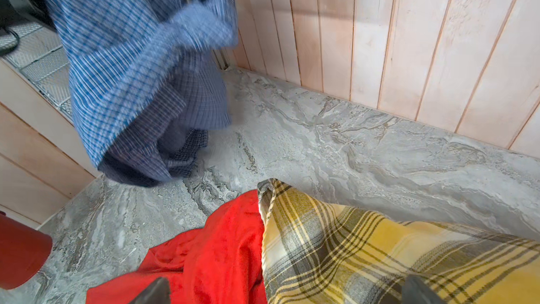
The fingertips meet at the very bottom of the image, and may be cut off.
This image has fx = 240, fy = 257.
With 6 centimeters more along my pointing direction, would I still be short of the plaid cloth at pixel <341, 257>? yes
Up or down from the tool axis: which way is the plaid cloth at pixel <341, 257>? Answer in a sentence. To aim directly at the plaid cloth at pixel <341, 257>, the end effector must shift, in its own frame, down.
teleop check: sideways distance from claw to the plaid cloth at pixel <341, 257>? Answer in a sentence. The arm's lateral step to align the jaws with the plaid cloth at pixel <341, 257> is 6.7 centimeters right.
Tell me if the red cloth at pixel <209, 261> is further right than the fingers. no
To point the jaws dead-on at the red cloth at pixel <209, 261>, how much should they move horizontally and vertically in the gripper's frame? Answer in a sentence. In the tool frame, pointing the fingers straight at the red cloth at pixel <209, 261> calls for a shift of 8.5 centimeters left and 14.3 centimeters down.
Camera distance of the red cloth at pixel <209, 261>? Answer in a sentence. The red cloth at pixel <209, 261> has a depth from the camera of 27.7 centimeters.
